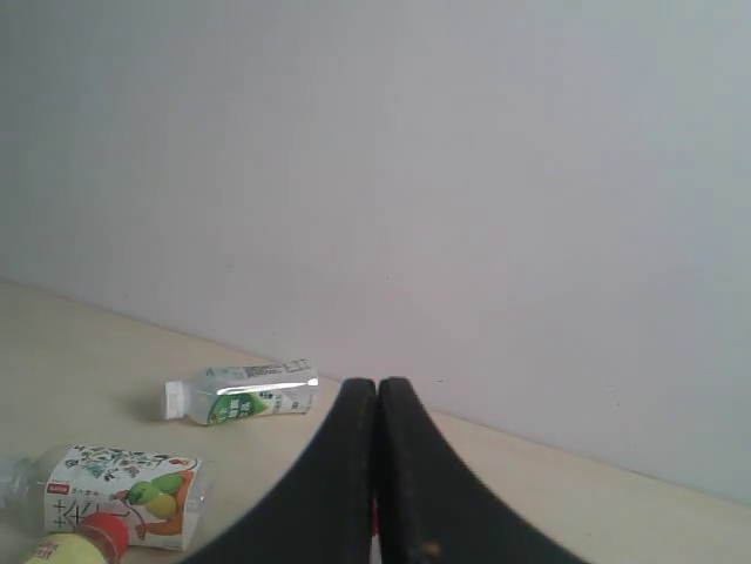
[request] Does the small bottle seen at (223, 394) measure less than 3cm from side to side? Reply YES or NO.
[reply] NO
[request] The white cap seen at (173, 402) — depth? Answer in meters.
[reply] 0.631m
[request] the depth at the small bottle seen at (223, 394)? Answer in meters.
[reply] 0.639m
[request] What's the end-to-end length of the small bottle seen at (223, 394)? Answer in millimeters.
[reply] 173mm
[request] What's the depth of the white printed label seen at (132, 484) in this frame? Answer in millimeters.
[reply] 467mm
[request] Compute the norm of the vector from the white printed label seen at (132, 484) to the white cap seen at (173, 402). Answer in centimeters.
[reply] 16.8cm
